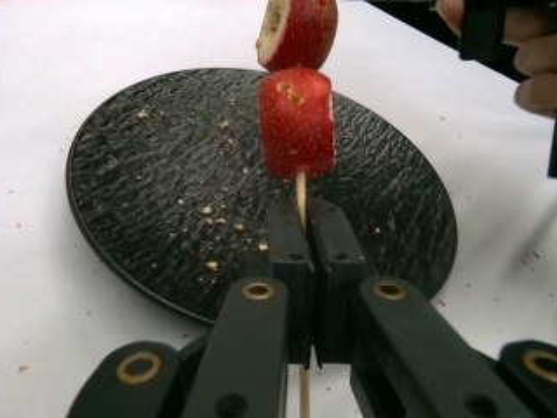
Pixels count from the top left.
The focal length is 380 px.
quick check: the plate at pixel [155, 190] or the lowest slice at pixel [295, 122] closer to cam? the lowest slice
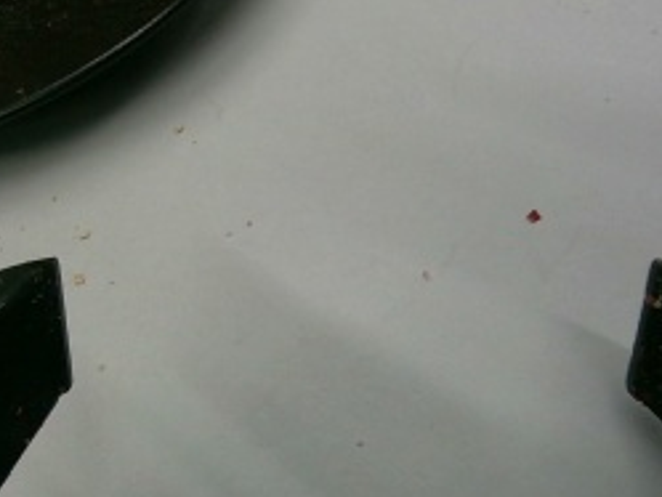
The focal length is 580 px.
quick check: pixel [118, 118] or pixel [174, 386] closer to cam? pixel [174, 386]
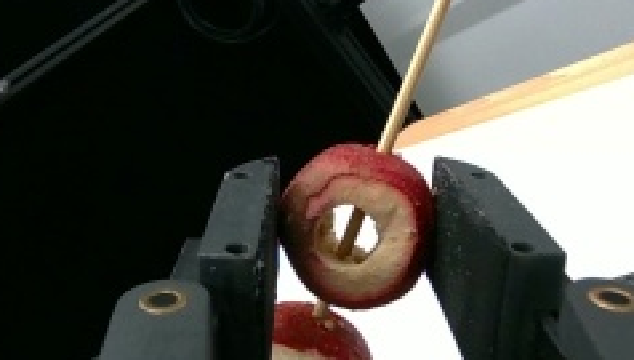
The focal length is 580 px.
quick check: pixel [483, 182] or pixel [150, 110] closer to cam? pixel [483, 182]
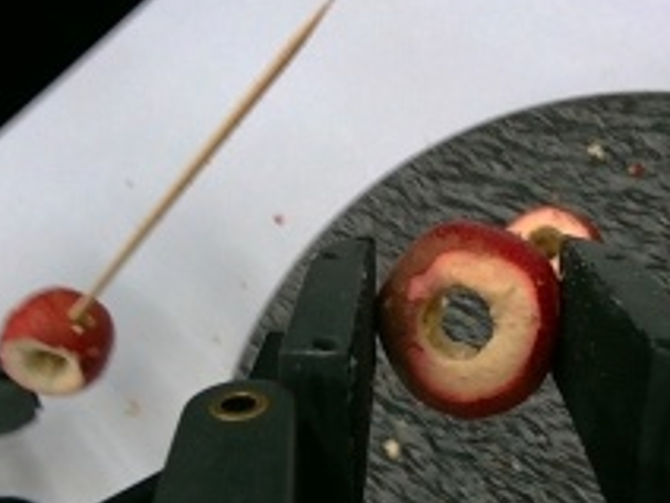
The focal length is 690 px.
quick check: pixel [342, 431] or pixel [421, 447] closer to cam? pixel [342, 431]
